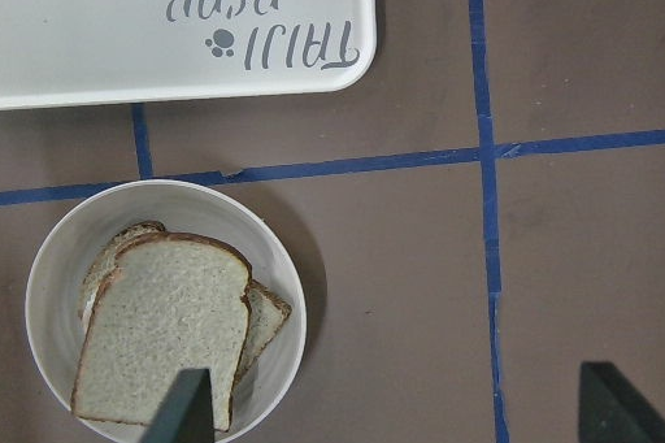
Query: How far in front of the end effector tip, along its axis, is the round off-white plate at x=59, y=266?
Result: 26.8 centimetres.
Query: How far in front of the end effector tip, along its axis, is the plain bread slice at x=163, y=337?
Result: 23.8 centimetres.
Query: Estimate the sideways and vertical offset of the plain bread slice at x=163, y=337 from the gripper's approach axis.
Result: Left 13.7 centimetres, then down 8.8 centimetres.
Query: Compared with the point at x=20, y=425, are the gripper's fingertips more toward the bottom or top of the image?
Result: Top.
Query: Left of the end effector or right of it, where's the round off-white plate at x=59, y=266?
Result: Left.
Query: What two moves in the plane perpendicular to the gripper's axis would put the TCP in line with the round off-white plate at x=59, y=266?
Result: Left 21.9 centimetres, then down 4.8 centimetres.
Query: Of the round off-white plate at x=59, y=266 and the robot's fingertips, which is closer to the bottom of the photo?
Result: The robot's fingertips.
